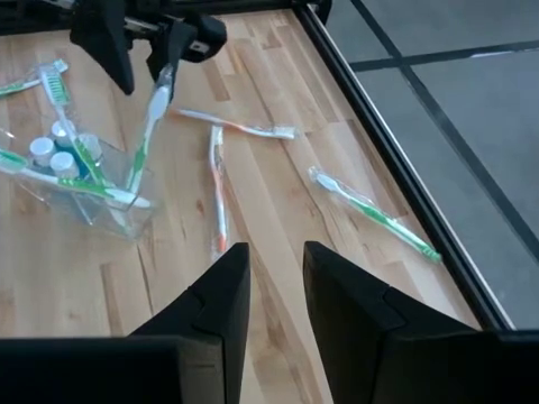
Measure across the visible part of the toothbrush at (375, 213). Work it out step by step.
True size ≈ 20.1 cm
Edges: (309, 169), (440, 257)
Size in the image = √((440 - 309)² + (257 - 169)²) = 158 px
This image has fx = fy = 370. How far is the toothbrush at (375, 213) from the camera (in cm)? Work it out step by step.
Distance from the camera = focal length × true size / size in the image = 370 × 20.1 / 158 = 47.1 cm
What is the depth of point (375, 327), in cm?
6.6
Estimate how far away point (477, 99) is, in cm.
191.8
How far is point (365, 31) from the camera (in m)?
2.073
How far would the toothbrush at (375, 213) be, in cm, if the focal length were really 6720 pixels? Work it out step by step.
Distance from the camera = focal length × true size / size in the image = 6720 × 20.1 / 158 = 854.9 cm
